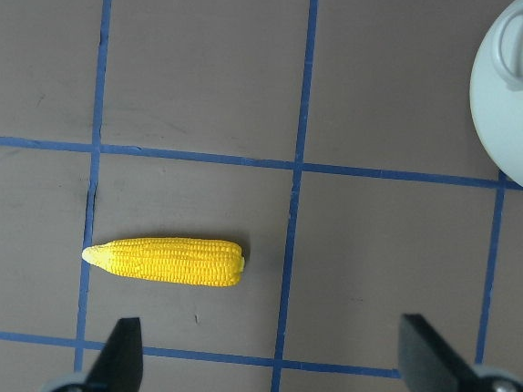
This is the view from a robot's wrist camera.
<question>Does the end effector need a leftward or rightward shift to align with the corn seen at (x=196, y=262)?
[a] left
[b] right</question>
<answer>a</answer>
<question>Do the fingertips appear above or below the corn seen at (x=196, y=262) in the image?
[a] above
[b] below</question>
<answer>b</answer>
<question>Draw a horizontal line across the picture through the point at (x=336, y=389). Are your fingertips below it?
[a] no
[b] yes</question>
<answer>a</answer>
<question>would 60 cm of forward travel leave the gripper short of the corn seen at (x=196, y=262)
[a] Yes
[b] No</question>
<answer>b</answer>
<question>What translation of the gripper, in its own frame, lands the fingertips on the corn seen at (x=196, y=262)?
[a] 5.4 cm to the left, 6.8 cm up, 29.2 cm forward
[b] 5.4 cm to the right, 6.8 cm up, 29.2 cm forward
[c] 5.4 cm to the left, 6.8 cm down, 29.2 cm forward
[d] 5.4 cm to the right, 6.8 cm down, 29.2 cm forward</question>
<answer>c</answer>
